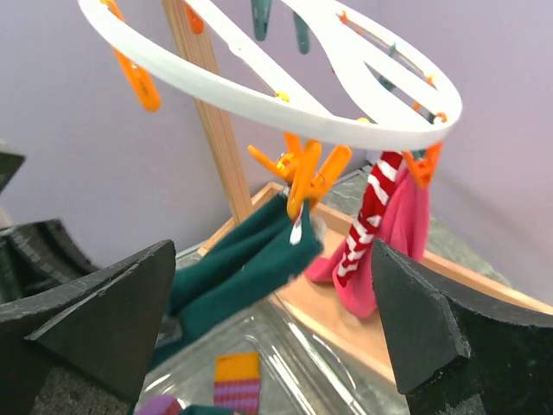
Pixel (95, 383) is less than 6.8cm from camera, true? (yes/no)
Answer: No
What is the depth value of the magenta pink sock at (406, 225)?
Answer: Approx. 41.2cm
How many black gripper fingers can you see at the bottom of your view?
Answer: Two fingers
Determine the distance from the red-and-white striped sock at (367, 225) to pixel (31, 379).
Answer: Approx. 40.8cm
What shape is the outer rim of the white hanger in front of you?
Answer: The hanger's outer rim is round, like a ring.
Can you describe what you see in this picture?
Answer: A white hanger with colourful clips holds up pieces of fabric, including dark green, bright pink and red-and-white striped ones, above a clear plastic container and a wooden frame.
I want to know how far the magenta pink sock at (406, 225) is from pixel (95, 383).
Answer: Approx. 38.1cm
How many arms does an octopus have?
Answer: Eight arms
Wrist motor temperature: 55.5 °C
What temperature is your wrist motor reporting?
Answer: My wrist motor is reporting 55.5 °C.
